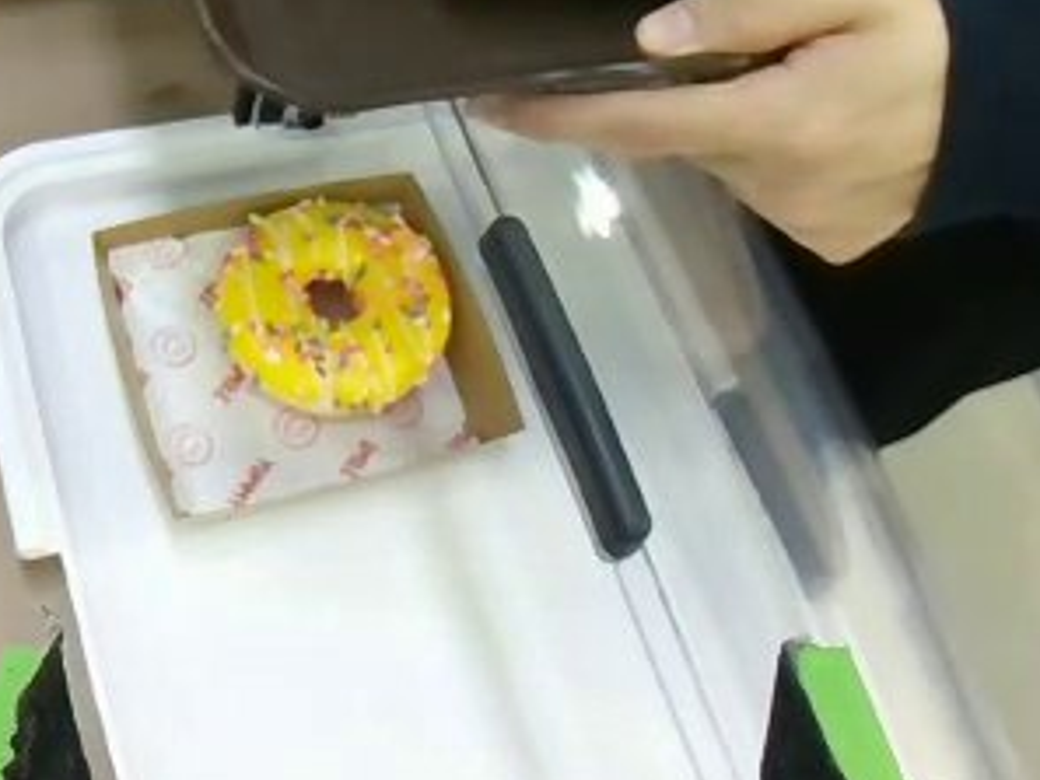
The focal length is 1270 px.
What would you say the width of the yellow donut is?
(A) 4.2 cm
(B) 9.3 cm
B
